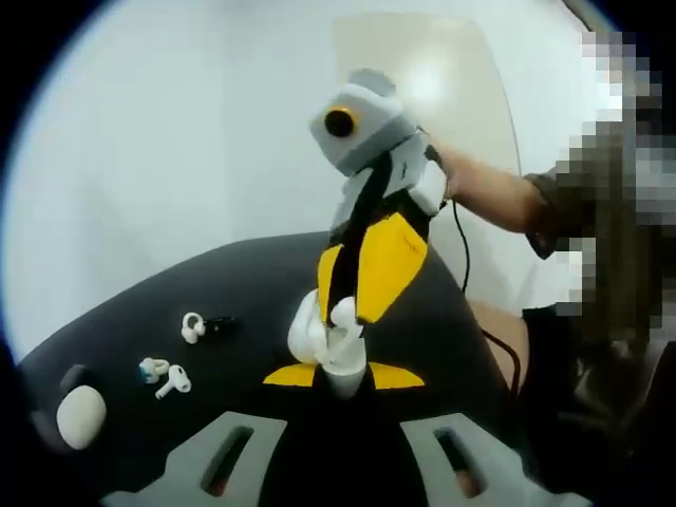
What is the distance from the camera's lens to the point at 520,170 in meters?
0.532

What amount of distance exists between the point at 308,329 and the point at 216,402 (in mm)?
81

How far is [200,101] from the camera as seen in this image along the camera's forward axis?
21.06 inches

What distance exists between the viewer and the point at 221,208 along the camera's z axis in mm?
732

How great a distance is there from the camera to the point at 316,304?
0.126 m

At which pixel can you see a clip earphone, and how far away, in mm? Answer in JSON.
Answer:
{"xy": [192, 327], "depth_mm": 167}

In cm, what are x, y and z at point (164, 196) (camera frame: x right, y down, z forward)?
(-53.8, -18.6, 48.5)

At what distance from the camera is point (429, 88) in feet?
1.700

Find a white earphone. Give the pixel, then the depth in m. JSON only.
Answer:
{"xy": [344, 311], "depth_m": 0.101}

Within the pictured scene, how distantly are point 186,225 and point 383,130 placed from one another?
2.279 feet

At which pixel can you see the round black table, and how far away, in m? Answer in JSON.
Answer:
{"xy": [254, 275], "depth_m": 0.348}

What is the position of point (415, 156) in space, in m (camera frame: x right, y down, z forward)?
(0.045, -0.065, 0.126)

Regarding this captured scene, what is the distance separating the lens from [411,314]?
184 mm

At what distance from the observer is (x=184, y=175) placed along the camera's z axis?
0.550 metres

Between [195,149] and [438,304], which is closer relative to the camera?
[438,304]

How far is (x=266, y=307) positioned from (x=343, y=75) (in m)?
0.745

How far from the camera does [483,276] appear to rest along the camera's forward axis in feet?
2.193

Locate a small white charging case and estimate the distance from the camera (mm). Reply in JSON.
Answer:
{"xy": [314, 340], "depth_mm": 102}

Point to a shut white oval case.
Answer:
[79, 415]

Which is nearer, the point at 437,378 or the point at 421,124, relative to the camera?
the point at 437,378

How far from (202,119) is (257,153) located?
0.273 m
